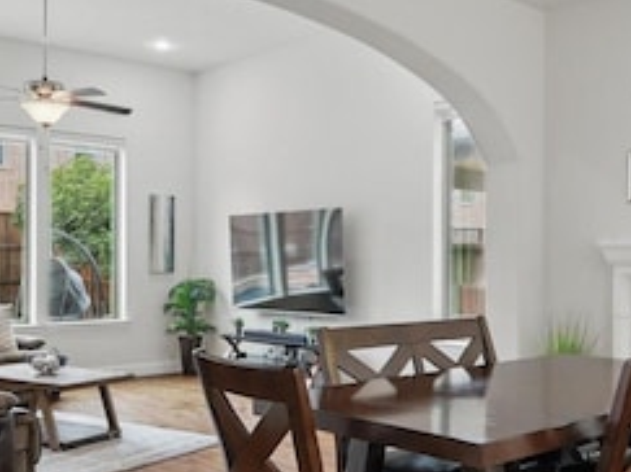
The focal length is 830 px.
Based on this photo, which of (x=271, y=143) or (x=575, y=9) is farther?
(x=271, y=143)

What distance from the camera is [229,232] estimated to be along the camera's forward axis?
848 centimetres

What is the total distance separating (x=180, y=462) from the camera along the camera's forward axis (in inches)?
196

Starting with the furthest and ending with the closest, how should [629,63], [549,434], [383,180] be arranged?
1. [383,180]
2. [629,63]
3. [549,434]

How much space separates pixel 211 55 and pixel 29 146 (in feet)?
6.41

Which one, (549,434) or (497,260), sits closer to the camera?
(549,434)

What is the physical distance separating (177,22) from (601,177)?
3970 mm

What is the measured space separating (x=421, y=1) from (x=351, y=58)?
301cm

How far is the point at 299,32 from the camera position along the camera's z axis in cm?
740

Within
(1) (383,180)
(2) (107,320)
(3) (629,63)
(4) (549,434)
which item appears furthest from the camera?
(2) (107,320)

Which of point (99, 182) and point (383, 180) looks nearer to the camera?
point (383, 180)

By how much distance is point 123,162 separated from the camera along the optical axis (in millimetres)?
8602

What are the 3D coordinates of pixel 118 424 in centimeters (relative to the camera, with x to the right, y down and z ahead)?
(-136, 131, 577)

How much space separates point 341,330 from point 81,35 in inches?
219

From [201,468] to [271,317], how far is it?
124 inches

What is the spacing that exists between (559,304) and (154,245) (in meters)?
5.04

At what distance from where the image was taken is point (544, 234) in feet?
16.3

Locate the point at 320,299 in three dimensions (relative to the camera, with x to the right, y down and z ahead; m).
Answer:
(0.06, 0.56, 7.17)

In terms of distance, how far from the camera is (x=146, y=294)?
28.6 feet

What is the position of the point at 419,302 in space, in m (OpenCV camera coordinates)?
(0.84, 0.53, 6.57)

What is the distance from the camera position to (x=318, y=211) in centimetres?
733

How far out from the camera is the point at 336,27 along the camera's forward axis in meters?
4.16

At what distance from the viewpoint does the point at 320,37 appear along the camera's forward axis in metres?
7.47
